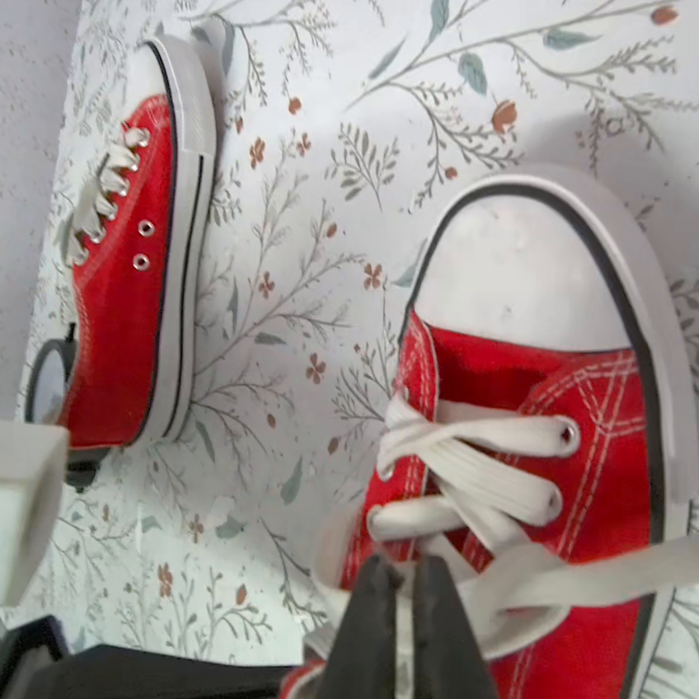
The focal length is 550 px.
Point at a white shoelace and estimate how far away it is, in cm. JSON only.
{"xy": [94, 208], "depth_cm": 33.4}
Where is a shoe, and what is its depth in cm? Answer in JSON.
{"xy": [110, 379], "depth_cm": 31.6}
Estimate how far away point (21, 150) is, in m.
0.631
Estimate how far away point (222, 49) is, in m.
0.383
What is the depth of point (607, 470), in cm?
13.6
